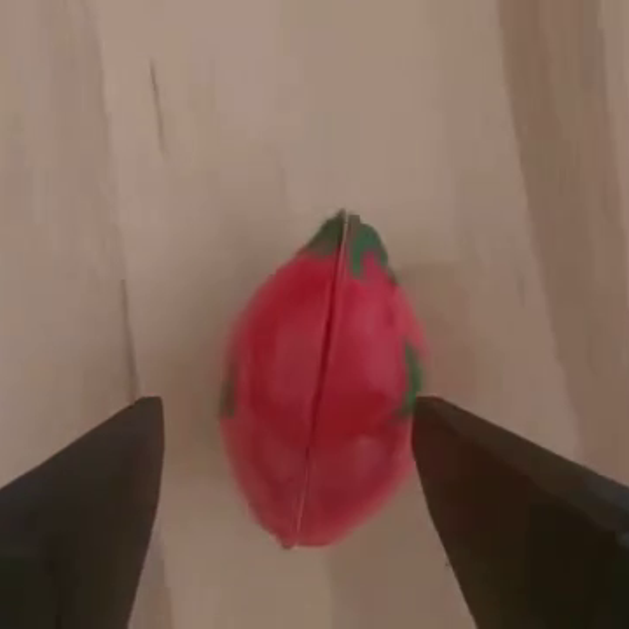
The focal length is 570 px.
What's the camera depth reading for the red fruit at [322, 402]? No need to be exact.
12 centimeters

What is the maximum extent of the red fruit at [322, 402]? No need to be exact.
7 centimeters

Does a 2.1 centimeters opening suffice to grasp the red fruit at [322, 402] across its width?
no

